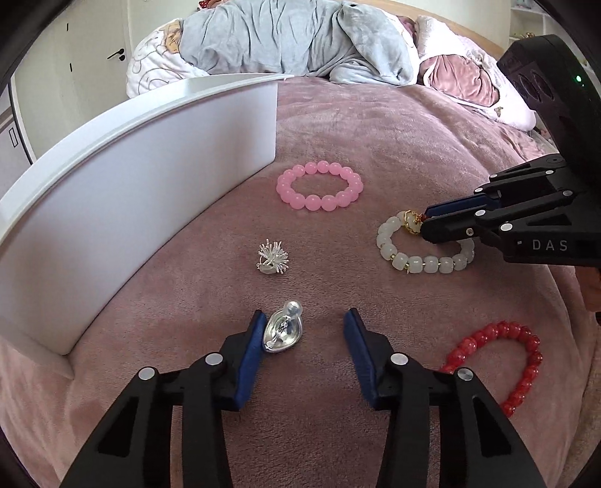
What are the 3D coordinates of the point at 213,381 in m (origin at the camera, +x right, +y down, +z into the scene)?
(-0.030, 0.042, 0.066)

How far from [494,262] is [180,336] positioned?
7.95 inches

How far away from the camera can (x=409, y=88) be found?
1.545 feet

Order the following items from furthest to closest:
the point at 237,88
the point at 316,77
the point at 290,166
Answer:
1. the point at 316,77
2. the point at 290,166
3. the point at 237,88

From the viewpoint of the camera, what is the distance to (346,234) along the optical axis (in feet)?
0.492

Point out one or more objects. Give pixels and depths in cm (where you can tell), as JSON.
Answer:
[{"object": "grey duvet", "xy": [292, 38]}, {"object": "silver heart earring", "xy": [284, 332], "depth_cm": 10.4}, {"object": "white bead bracelet", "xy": [423, 245]}, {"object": "spiky silver earring", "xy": [273, 257], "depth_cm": 13.1}, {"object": "white box", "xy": [124, 195], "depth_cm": 10.1}, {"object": "red bead bracelet", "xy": [503, 366]}]

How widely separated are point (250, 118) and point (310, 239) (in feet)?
0.386

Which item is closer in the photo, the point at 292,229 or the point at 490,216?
the point at 490,216

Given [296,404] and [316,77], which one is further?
[316,77]

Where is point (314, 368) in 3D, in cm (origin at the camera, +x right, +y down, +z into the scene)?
(0.5, 5.1, 9.9)

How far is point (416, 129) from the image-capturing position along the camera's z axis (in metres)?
0.258

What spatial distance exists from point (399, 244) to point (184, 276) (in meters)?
0.137

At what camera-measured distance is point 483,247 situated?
130 mm

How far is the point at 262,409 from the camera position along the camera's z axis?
0.086 m

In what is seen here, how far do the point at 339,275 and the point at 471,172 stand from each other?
0.204 m

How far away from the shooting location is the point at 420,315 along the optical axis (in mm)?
111

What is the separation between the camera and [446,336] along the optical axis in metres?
0.101

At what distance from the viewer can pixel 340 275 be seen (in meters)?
0.130
